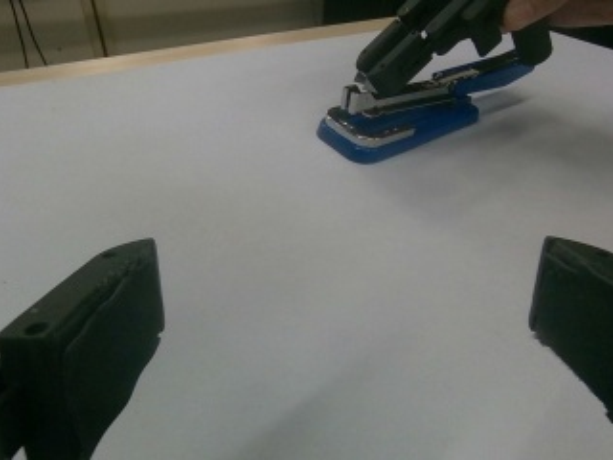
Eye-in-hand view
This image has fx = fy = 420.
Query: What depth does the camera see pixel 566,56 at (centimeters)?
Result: About 48.0 cm from the camera.
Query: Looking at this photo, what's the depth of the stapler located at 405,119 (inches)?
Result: Estimated at 11.7 in.
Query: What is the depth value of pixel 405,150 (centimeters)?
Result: That's 29.5 cm.
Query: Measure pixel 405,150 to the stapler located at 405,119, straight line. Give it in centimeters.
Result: 2.2 cm
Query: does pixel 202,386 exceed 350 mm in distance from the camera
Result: No.
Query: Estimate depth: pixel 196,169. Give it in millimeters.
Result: It's roughly 263 mm from the lens.
